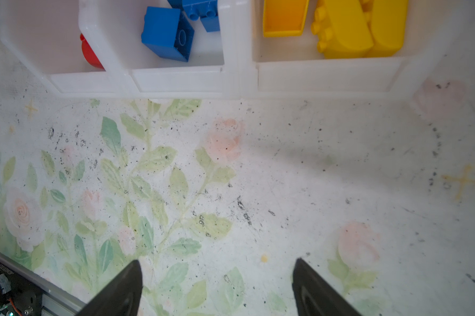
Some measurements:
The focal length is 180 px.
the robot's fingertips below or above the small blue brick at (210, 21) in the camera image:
below
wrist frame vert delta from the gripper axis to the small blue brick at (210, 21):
up 13 centimetres
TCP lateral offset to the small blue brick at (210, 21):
left 1 centimetre
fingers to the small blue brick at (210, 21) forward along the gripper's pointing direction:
15 centimetres
